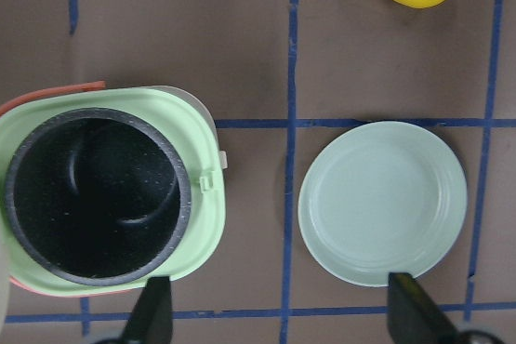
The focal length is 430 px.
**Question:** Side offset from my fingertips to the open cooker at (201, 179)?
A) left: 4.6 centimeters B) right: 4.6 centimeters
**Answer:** A

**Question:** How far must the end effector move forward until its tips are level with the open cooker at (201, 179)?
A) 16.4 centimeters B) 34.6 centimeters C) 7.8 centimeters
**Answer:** A

